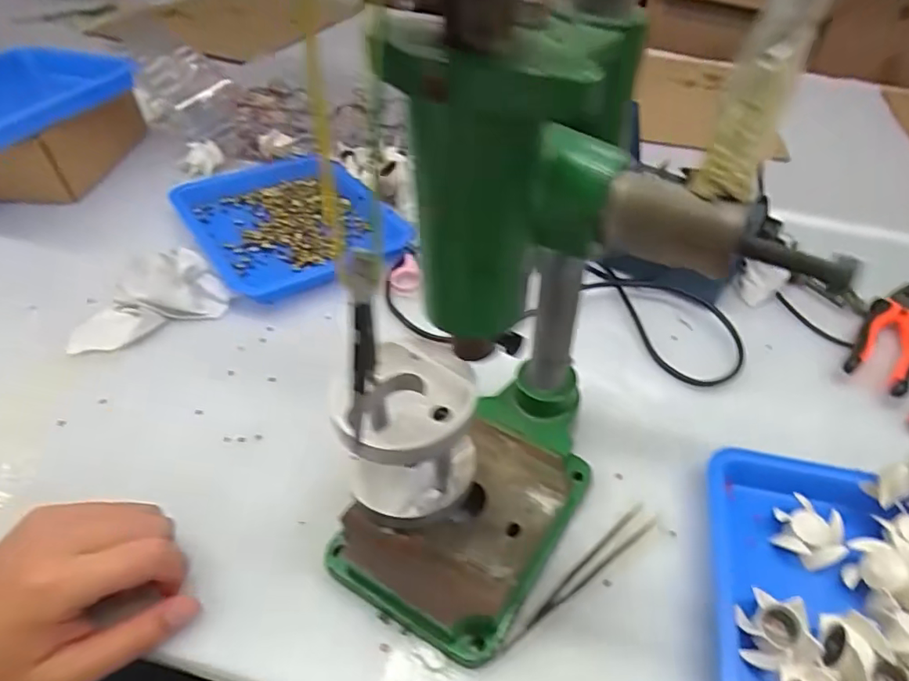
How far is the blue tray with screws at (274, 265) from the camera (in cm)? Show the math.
Endpoints: (212, 270), (393, 209)
Real size ≈ 19.9 cm
Apparent size = √((393 − 212)² + (270 − 209)²) = 191 px
Focal length ≈ 540 px
Depth = focal length × real size ÷ apparent size = 540 × 19.9 ÷ 191 = 56.3 cm
